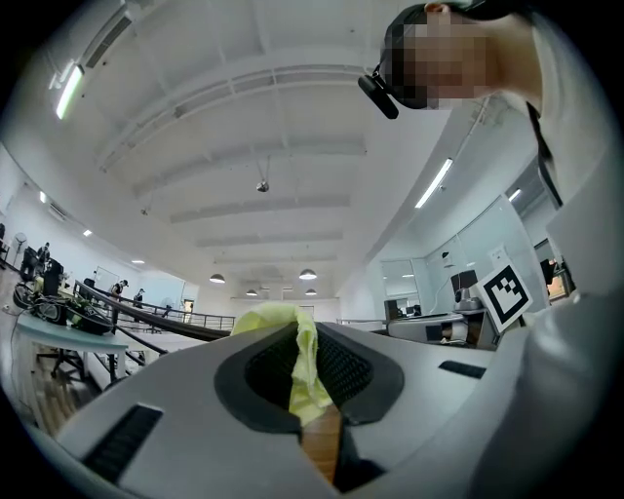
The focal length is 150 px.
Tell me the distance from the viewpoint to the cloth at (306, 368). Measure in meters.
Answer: 0.08 m.
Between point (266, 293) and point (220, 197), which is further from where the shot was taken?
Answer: Point (266, 293).
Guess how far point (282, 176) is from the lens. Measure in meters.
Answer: 2.92 m.
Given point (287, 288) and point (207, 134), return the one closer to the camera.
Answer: Point (207, 134).
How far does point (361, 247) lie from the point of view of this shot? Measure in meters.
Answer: 3.24 m.
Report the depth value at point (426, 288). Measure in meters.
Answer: 3.36 m.
